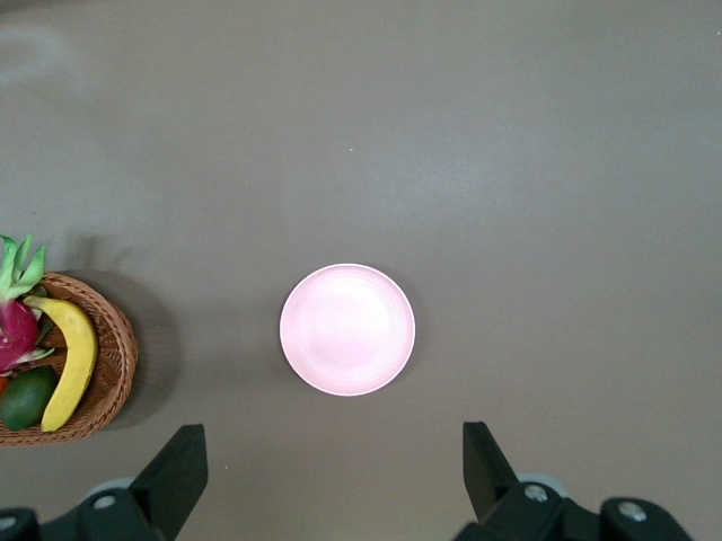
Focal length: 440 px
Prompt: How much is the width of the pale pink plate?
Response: 20.0 centimeters

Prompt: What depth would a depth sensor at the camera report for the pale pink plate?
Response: 65.8 centimeters

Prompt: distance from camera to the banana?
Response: 60.6 centimeters

